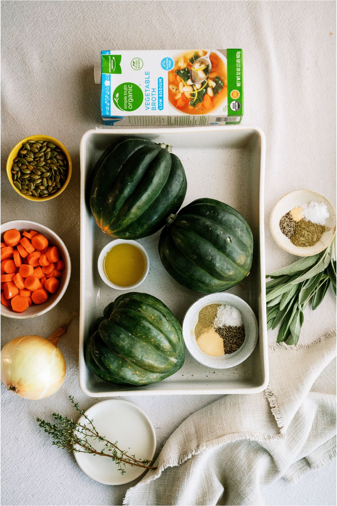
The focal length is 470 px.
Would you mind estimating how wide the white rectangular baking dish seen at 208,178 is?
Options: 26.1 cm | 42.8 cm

26.1 cm

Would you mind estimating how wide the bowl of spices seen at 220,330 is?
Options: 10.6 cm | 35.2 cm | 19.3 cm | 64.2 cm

10.6 cm

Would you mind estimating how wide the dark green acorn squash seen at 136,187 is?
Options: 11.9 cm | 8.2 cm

11.9 cm

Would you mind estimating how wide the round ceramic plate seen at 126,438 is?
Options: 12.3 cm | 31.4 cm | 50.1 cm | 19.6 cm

12.3 cm

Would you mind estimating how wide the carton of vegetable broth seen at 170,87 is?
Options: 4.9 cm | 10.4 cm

10.4 cm

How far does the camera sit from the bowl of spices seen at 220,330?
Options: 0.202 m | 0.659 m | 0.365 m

0.659 m

